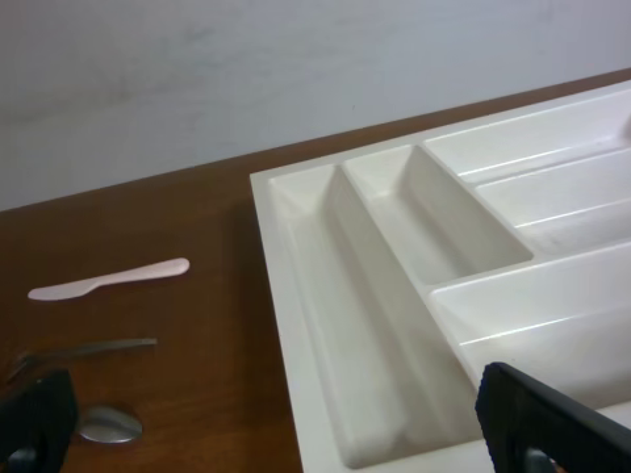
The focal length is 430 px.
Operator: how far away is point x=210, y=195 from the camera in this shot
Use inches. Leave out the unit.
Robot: 20.5
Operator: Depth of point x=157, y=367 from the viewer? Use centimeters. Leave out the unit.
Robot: 31.4
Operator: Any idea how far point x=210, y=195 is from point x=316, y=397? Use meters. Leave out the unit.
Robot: 0.352
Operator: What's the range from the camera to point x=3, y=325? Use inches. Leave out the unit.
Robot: 15.0
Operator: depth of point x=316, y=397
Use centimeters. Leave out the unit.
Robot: 22.2
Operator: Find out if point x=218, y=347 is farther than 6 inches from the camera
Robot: Yes
